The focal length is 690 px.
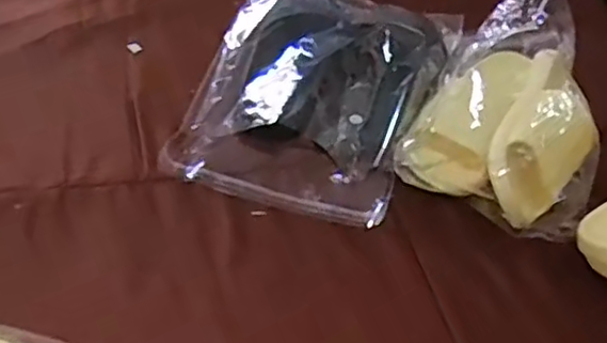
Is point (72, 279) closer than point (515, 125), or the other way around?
point (72, 279)

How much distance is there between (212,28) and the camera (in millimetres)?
906

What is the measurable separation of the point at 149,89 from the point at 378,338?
0.403m

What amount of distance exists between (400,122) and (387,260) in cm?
16.0

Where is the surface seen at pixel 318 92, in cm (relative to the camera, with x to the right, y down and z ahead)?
(1.6, -8.6, 76.0)

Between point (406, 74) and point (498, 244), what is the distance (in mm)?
224

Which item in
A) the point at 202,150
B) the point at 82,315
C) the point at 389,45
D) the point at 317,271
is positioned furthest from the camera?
the point at 389,45

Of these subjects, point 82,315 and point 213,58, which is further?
point 213,58

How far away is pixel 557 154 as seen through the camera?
2.281 feet

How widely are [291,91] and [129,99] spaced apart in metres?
0.197

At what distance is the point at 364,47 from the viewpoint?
0.792 meters

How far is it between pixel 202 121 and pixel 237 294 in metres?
0.216

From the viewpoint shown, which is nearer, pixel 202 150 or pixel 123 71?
pixel 202 150

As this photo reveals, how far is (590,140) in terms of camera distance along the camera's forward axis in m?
0.711

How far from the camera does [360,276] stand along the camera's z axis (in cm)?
65.6

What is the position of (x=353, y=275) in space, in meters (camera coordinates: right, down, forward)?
(0.047, 0.098, 0.655)

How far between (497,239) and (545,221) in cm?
5.3

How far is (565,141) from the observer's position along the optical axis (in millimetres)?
695

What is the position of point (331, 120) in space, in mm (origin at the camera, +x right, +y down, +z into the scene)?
(30, -55, 751)

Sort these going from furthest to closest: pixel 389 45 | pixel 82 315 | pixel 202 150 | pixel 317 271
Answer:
pixel 389 45 > pixel 202 150 > pixel 317 271 > pixel 82 315

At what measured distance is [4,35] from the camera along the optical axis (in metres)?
0.868

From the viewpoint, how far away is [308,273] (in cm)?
65.1

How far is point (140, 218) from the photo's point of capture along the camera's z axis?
67.8 centimetres
